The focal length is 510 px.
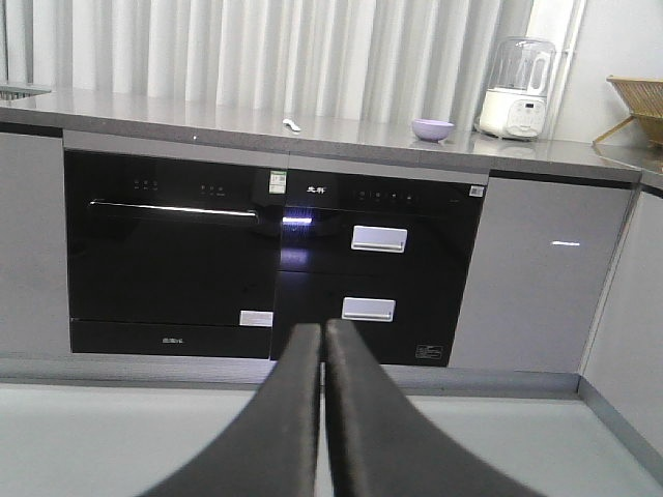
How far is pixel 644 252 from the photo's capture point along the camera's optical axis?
58.74 inches

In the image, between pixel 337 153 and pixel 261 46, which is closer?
pixel 337 153

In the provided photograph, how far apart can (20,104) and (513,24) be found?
1.72m

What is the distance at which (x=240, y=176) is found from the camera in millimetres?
1404

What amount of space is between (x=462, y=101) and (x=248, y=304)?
1194mm

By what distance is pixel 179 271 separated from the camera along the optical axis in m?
1.47

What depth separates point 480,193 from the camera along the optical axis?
149.5 centimetres

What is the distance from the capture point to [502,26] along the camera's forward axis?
199.0 cm

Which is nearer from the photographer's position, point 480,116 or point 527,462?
point 527,462

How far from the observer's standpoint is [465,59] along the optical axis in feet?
6.59

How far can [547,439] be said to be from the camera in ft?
5.14

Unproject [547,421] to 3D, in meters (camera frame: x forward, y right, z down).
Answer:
(1.649, 0.719, 0.621)

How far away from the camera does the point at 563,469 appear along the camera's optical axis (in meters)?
1.45

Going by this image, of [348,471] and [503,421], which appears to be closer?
[348,471]

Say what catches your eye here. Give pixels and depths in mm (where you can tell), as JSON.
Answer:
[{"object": "small pale spoon", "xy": [292, 124]}, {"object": "lavender bowl", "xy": [432, 128], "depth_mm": 1560}]

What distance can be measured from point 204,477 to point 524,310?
68.04 inches

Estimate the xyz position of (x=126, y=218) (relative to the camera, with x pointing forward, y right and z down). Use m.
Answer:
(1.399, -0.524, -0.020)

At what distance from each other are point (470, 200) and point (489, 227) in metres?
0.10
